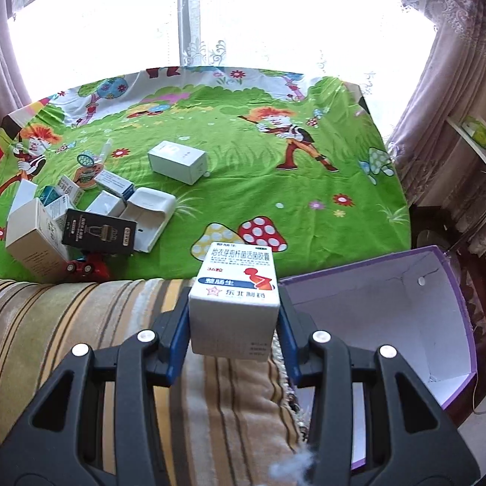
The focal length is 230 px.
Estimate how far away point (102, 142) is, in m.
0.41
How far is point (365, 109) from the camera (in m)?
0.38
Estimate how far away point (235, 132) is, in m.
0.43
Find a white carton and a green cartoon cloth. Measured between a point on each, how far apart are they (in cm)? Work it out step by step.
White carton: at (234, 294), depth: about 10.0 cm
Green cartoon cloth: at (297, 154), depth: about 39.7 cm
Difference in the image plane: about 20.5 cm
Depth difference = 39.7 - 10.0 = 29.7 cm
Total distance = sqrt(difference in the image plane^2 + depth difference^2) = sqrt(20.5^2 + 29.7^2) = 36.1 cm
